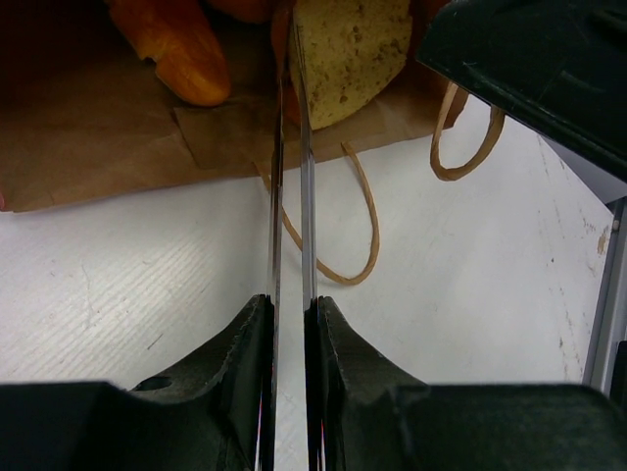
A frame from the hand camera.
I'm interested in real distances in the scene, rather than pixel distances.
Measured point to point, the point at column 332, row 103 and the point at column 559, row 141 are 6.8 in apart.
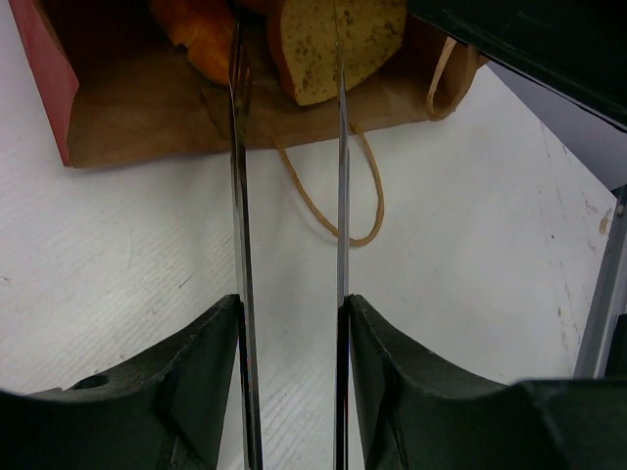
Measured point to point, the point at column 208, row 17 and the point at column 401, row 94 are 6.6 in apart.
